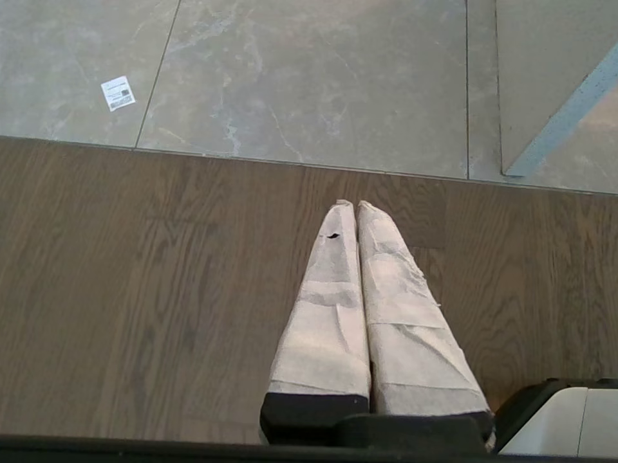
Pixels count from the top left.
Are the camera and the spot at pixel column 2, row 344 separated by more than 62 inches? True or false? False.
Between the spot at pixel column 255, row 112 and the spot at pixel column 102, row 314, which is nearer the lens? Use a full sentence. Of the spot at pixel column 102, row 314 and the spot at pixel column 255, row 112, the one in front from the camera's view is the spot at pixel column 102, row 314.
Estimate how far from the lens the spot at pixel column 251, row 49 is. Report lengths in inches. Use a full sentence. The range from the camera to the spot at pixel column 251, row 49 is 34.6 inches.
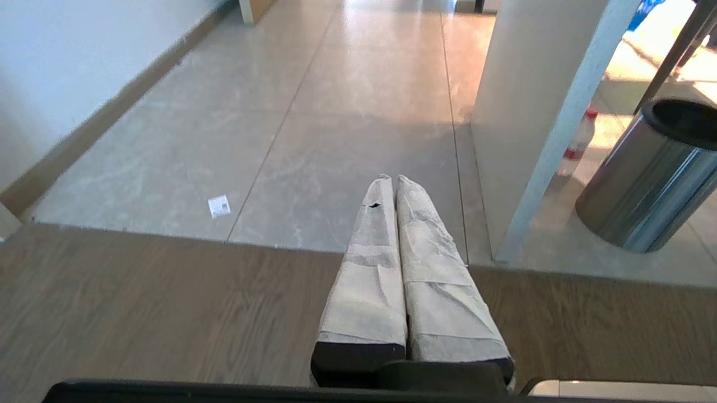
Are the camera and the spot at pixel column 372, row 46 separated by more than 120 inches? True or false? False.
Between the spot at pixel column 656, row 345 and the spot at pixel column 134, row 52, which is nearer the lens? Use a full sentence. Of the spot at pixel column 134, row 52 and the spot at pixel column 656, row 345, the one in front from the camera's view is the spot at pixel column 656, row 345.
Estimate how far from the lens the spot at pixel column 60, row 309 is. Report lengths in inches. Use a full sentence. The range from the camera to the spot at pixel column 60, row 309 is 32.3 inches.
